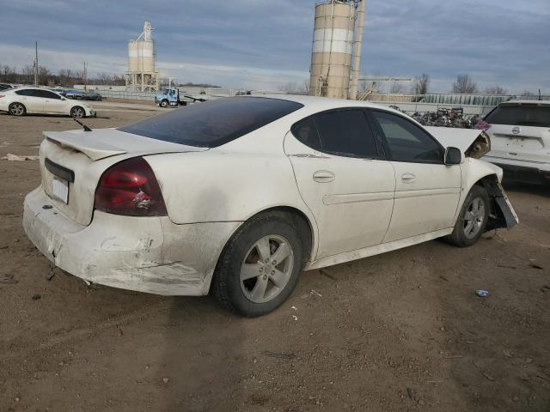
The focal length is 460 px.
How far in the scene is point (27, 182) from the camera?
6965 millimetres

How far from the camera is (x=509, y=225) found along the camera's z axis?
5.40 m

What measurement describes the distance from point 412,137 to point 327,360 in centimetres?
243

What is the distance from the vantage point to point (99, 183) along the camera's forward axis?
266cm

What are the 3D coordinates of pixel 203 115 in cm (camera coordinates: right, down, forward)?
(-57, -72, 366)

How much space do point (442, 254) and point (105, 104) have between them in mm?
45144

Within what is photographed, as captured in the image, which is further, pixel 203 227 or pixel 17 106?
pixel 17 106

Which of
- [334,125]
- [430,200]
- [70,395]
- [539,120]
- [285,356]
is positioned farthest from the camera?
[539,120]

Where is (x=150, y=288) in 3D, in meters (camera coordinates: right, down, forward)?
(-0.74, 0.50, 2.75)

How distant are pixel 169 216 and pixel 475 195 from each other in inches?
144

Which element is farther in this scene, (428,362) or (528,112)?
(528,112)

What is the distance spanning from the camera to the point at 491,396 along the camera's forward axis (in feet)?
8.39

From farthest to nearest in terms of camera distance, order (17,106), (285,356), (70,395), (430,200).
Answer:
(17,106), (430,200), (285,356), (70,395)

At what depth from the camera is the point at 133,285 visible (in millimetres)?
2701

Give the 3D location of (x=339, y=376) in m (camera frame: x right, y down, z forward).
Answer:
(0.38, 0.99, 2.65)

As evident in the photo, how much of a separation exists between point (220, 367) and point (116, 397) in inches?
23.3

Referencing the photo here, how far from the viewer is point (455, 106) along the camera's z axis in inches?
1188

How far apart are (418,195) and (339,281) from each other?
1.07 metres

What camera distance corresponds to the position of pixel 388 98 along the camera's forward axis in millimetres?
53094

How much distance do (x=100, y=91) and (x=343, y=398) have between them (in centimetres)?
7958

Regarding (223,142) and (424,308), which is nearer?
(223,142)

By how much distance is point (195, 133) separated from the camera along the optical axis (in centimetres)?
324

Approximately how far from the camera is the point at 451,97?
141ft
